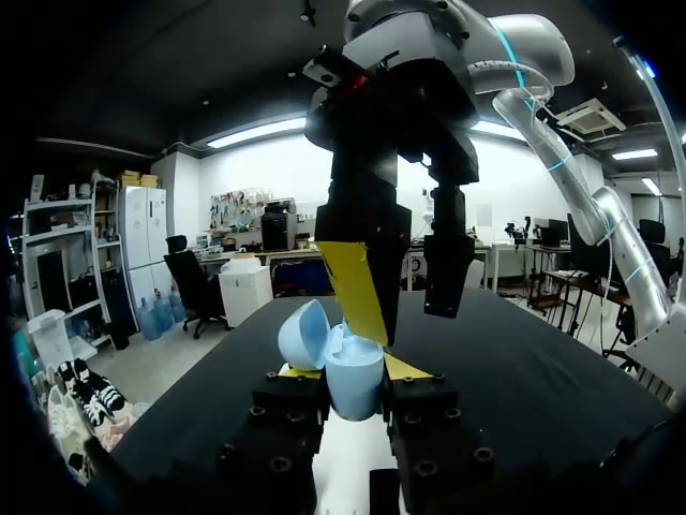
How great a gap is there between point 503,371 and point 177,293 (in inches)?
129.60

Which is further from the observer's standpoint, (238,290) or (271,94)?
(271,94)

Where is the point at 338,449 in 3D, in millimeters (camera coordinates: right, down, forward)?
(-19, 166, 162)

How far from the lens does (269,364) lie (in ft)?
1.056

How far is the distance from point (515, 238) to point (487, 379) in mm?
2974

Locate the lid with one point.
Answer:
(302, 334)

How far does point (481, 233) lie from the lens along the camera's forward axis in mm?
2440

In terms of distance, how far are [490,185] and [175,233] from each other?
484.4 centimetres

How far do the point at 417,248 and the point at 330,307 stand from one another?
1.850 meters

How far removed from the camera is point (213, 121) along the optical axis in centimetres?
233.6

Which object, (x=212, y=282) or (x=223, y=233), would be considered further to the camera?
(x=223, y=233)

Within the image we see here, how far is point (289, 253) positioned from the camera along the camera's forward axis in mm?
2534

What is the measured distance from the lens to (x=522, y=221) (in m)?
2.688

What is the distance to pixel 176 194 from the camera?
250.8cm

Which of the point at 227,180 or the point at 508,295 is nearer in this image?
the point at 508,295

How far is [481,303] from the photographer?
0.536 m

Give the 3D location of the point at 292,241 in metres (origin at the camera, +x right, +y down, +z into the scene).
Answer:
(-0.829, -0.352, 2.717)

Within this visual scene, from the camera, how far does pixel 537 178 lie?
276.3 cm
